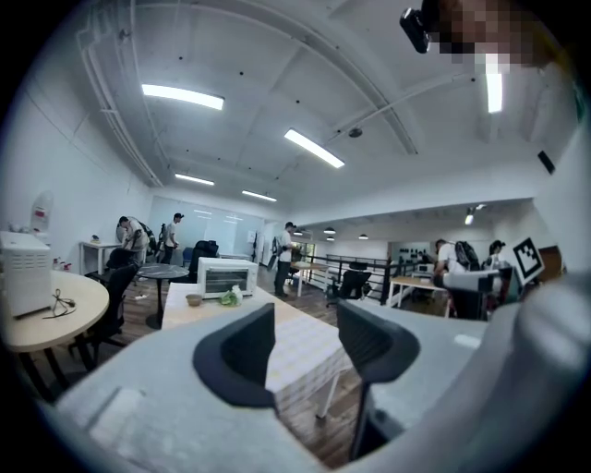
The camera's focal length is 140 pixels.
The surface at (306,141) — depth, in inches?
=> 75 in
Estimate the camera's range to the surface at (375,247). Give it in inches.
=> 232 in
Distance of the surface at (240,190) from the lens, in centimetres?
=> 508 cm
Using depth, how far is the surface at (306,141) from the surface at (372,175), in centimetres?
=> 209 cm
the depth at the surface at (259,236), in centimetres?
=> 540 cm
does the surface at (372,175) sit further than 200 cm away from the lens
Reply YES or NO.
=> YES
